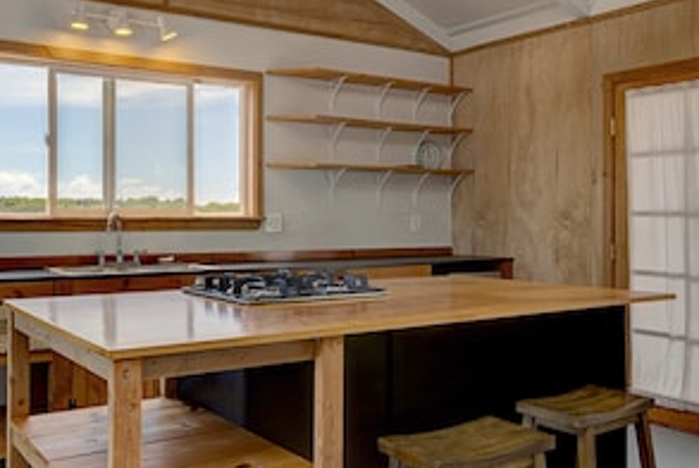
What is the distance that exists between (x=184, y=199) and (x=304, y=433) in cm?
252

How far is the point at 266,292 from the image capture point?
90.5 inches

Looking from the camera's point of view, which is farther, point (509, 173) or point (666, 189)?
point (509, 173)

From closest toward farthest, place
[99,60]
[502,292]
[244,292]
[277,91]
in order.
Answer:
[244,292]
[502,292]
[99,60]
[277,91]

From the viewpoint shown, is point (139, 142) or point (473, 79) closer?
point (139, 142)

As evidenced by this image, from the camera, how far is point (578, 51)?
188 inches

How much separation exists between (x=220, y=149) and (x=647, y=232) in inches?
101

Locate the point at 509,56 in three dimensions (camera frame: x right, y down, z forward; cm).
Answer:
(108, -122, 520)

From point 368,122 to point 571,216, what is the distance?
1407 millimetres

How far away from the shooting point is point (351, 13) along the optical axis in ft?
16.8

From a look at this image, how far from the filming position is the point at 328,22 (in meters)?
4.99

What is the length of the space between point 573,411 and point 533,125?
3.06m

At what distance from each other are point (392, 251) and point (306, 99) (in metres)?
1.25

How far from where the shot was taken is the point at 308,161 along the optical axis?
4936 millimetres

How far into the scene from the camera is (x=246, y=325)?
73.0 inches

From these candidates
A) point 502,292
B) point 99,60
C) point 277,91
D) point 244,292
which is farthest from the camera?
point 277,91

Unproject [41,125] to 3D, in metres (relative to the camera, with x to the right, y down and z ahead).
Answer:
(-1.70, -0.60, 3.94)

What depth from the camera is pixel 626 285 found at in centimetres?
455

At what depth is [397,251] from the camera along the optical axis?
5370 mm

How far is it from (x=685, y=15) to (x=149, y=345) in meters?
3.79

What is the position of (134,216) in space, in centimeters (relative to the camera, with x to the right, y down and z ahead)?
(-125, -11, 422)

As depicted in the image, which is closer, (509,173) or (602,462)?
(602,462)

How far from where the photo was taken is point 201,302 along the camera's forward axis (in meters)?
2.31
